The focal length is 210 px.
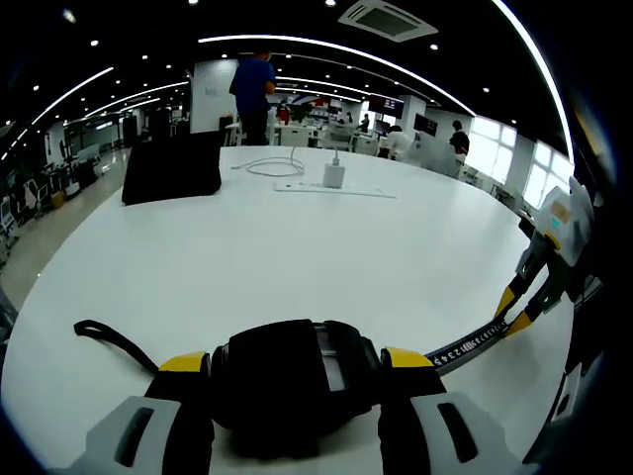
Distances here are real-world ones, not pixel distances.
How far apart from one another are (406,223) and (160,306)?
1.323ft

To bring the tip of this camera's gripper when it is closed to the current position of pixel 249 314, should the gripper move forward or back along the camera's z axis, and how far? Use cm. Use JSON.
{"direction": "forward", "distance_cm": 6.1}

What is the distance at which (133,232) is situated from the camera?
25.4cm

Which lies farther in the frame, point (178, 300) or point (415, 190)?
point (415, 190)

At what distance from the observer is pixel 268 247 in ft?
0.846

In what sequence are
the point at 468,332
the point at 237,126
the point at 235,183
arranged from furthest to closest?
the point at 237,126 → the point at 235,183 → the point at 468,332

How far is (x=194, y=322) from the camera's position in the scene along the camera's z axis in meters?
0.160

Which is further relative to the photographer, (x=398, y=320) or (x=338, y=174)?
(x=338, y=174)

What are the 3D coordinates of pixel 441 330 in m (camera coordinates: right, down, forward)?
(0.143, 0.082, 0.174)

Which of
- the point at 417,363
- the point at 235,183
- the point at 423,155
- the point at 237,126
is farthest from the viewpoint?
the point at 237,126

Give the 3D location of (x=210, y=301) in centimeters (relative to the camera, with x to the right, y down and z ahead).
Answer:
(-8.9, 4.8, 18.1)

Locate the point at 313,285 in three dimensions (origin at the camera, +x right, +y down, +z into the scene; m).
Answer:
(0.009, 0.035, 0.213)

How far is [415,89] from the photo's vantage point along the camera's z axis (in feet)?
12.921

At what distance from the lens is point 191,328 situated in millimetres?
154

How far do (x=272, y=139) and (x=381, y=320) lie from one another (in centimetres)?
305.6

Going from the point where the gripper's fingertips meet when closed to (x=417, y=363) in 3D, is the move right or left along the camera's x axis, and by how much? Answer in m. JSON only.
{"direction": "right", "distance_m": 0.050}

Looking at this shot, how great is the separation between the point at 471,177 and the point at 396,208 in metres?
5.190

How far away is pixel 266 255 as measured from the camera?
0.245 meters

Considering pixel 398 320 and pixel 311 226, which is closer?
pixel 398 320

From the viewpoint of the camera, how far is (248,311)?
7.06 inches

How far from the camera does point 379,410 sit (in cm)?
11.4

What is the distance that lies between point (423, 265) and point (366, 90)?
6.788m

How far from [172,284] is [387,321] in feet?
0.723

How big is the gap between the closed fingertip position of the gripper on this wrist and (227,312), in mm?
93

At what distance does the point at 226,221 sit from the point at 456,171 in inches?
71.45

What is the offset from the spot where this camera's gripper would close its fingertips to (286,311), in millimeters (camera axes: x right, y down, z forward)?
(-19, -4, 69)

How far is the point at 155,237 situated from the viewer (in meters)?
0.250
